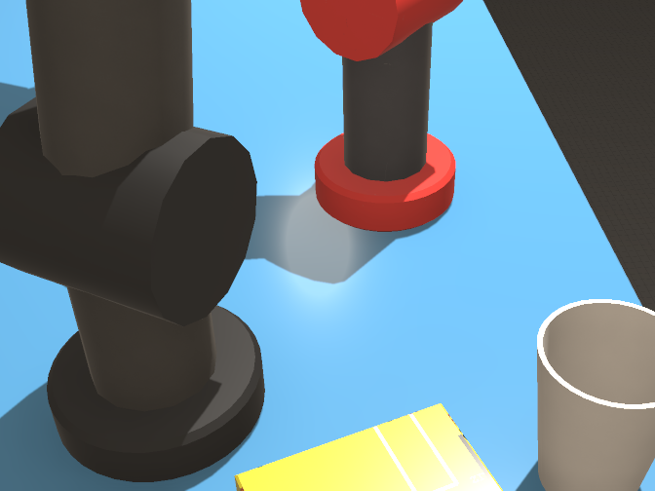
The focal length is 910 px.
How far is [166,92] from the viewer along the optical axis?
0.44 m

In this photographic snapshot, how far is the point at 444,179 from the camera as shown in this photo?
0.72 m

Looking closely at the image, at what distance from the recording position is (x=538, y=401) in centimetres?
49.8

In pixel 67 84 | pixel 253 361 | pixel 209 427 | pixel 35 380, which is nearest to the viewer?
pixel 67 84

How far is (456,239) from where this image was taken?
718 millimetres

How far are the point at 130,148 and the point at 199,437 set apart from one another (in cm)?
18.3

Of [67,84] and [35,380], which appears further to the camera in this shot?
[35,380]

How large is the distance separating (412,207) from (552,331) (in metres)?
0.23

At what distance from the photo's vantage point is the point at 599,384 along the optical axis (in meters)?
0.53

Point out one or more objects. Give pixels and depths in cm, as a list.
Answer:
- cup (611, 370): 52.4 cm

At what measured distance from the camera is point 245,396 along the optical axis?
54.8 centimetres

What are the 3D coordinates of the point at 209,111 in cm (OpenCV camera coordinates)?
(-11.7, -13.2, 89.0)

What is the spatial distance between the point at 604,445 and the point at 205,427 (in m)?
0.22

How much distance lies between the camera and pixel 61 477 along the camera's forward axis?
54.4 centimetres

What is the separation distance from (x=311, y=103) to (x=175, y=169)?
477mm

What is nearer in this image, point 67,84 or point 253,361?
point 67,84

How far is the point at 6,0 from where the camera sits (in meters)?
1.13

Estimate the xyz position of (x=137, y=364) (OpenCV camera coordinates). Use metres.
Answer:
(-0.108, 0.068, 0.514)
